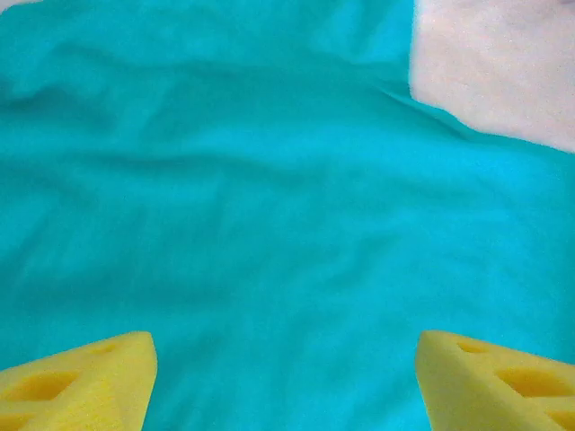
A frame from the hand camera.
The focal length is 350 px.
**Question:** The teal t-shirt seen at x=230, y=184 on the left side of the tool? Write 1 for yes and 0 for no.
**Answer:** 1

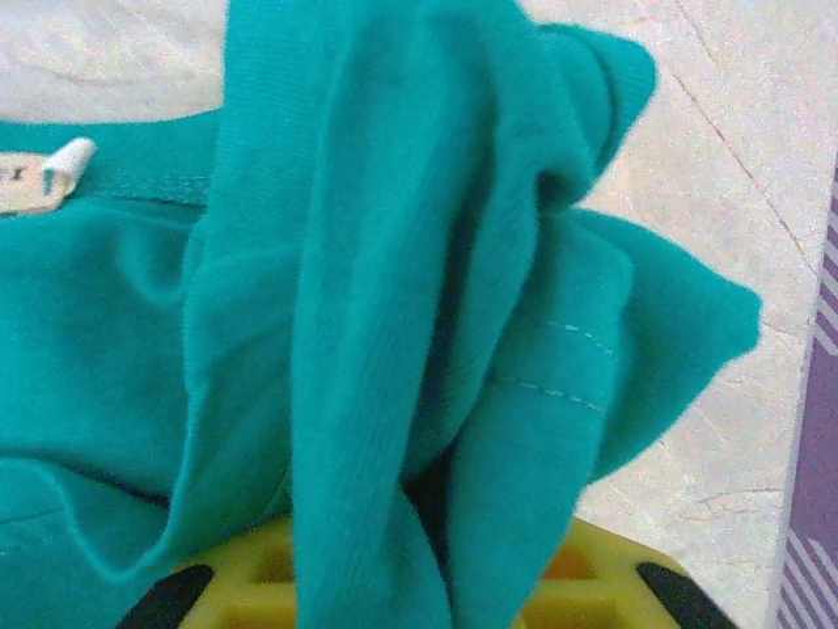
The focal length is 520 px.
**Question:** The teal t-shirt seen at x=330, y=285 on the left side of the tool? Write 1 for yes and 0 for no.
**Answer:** 1

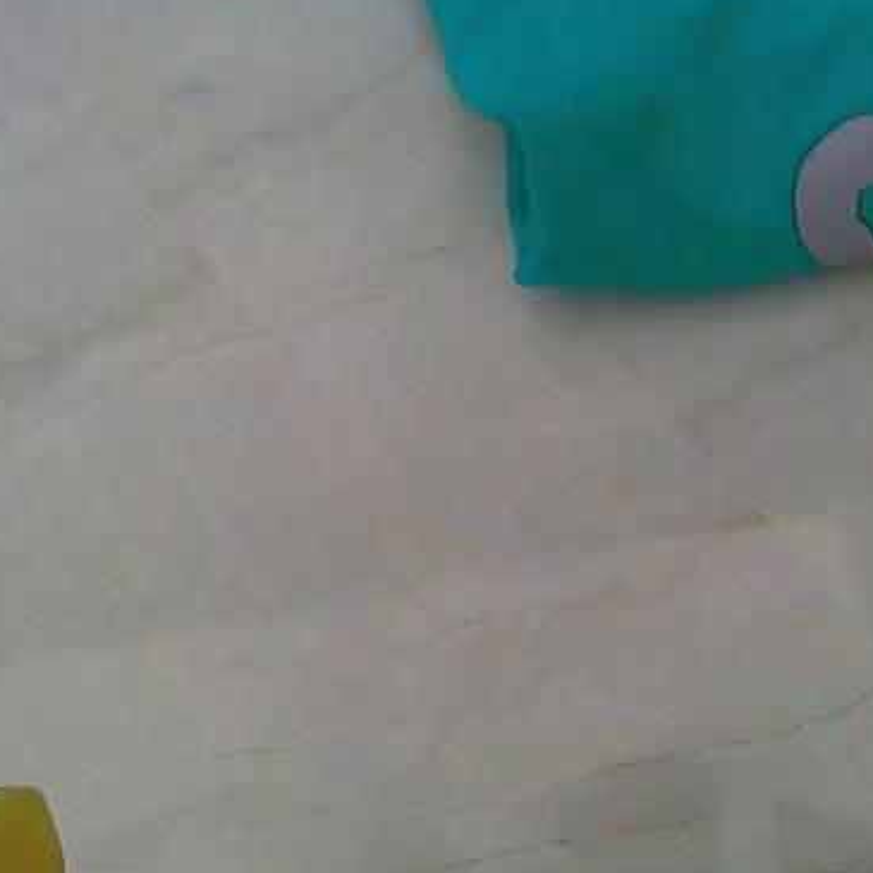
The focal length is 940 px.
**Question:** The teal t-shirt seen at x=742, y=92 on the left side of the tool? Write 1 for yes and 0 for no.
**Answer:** 0

